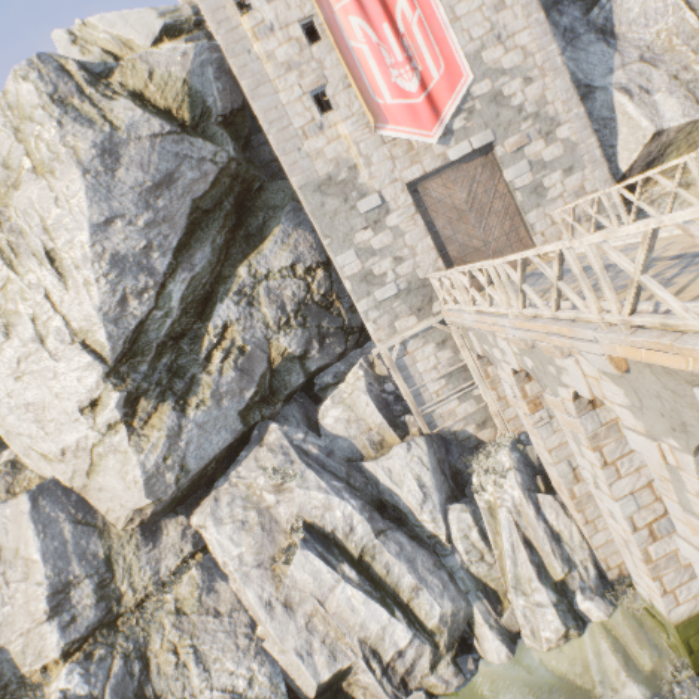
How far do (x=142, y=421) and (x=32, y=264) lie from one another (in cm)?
585

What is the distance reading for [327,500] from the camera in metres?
13.7

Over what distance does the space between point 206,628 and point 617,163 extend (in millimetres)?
18913

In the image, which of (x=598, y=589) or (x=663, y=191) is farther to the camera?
(x=663, y=191)

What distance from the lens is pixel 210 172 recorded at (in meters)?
15.5

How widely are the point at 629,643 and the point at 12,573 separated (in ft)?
56.1

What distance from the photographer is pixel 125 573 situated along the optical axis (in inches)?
584

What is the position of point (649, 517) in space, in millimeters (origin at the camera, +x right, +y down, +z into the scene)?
(5823, 3267, 8830)

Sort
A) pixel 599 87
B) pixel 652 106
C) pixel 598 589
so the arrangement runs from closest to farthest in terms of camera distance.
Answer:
pixel 598 589 < pixel 652 106 < pixel 599 87

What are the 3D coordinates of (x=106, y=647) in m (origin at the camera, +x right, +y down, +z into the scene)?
(-6.61, 8.19, 13.61)

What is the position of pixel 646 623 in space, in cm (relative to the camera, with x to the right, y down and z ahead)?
(707, 652, 1083)

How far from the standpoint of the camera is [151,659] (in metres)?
13.5

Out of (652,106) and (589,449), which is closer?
(589,449)

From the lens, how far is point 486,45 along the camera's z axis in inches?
555

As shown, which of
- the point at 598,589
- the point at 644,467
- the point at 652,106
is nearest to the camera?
the point at 644,467

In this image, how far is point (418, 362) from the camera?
15.1 m

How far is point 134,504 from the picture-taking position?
14.6 meters

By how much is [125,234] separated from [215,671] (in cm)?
1243

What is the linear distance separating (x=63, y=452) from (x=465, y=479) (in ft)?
41.5

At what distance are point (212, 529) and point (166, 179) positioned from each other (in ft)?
34.9

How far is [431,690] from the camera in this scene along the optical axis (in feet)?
40.4

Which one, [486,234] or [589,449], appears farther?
[486,234]

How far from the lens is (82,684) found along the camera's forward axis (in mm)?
12948
